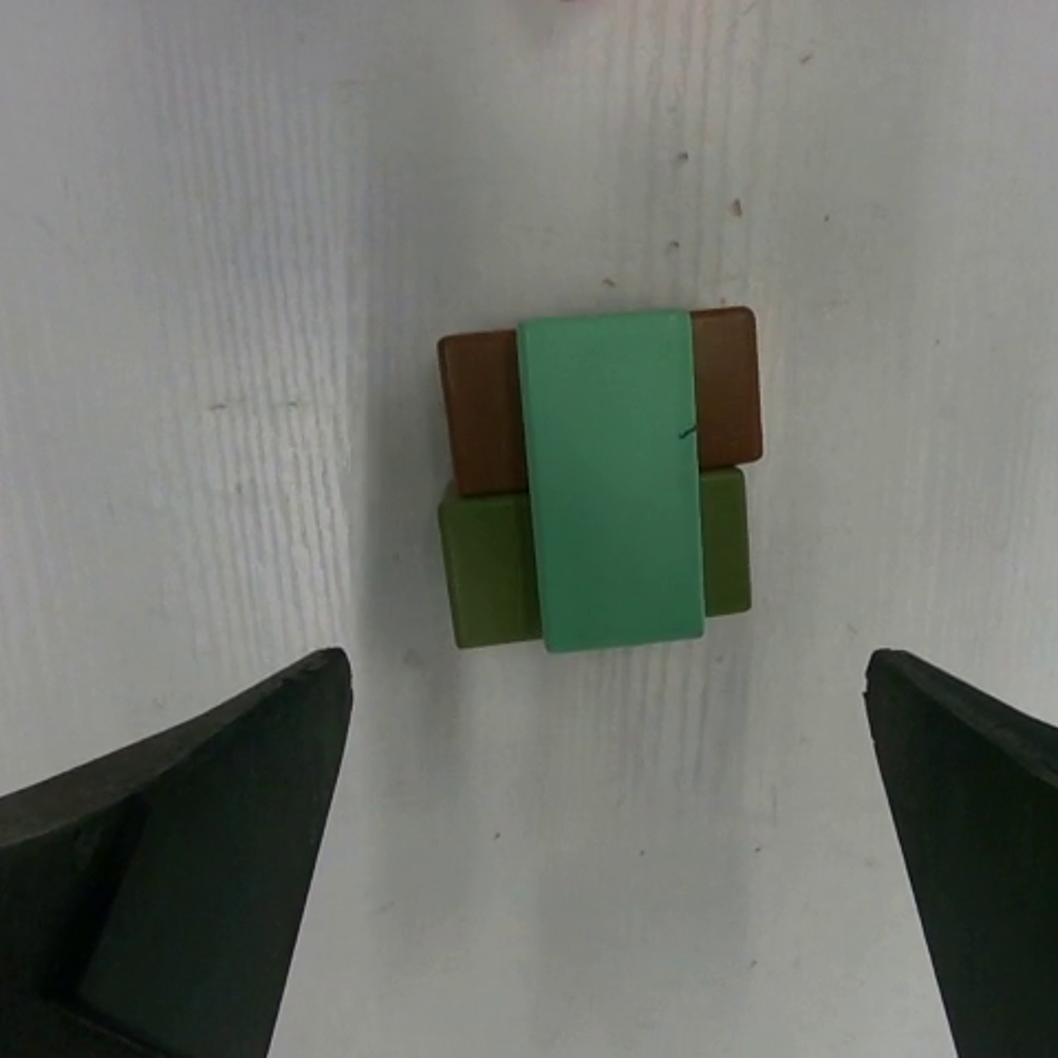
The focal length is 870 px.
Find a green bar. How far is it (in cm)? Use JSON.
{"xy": [609, 380], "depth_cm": 14.8}
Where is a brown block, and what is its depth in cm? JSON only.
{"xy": [477, 364], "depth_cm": 15.7}
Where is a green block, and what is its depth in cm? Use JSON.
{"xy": [486, 534], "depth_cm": 16.4}
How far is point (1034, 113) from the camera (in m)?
0.189
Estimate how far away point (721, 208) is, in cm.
18.5
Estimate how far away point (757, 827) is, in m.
0.220
